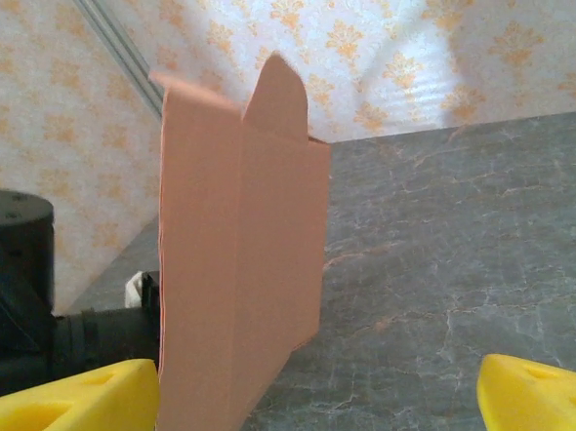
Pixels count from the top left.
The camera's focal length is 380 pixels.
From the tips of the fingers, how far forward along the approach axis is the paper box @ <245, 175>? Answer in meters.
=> 0.097 meters
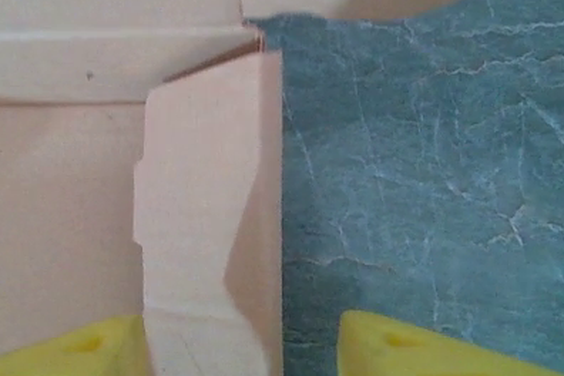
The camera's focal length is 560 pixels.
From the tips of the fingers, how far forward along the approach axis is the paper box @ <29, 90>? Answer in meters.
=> 0.065 meters
